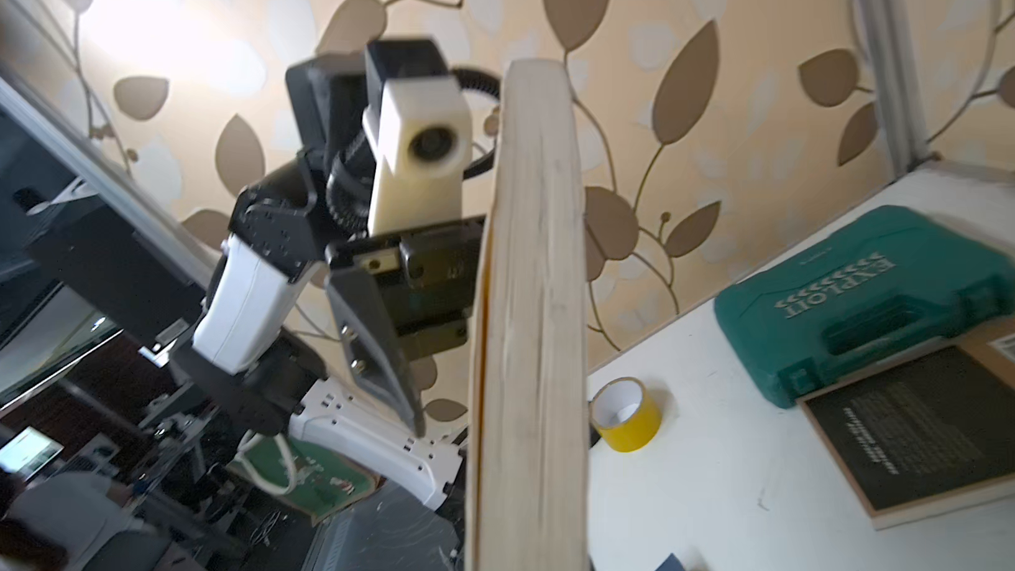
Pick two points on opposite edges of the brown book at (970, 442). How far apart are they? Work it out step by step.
Physical size ≈ 14.7 cm
Opposite edges: (943, 345), (987, 501)
Size in pixels = √((987 - 943)² + (501 - 345)²) = 162 px
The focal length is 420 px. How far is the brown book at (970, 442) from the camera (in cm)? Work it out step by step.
Distance = focal length · physical size / size in pixels = 420 · 14.7 / 162 = 38.1 cm
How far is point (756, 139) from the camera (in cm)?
64.7
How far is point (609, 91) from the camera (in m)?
0.611
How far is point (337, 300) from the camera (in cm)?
21.2
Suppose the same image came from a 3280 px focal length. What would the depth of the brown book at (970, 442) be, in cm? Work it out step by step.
Distance = focal length · physical size / size in pixels = 3280 · 14.7 / 162 = 297.6 cm
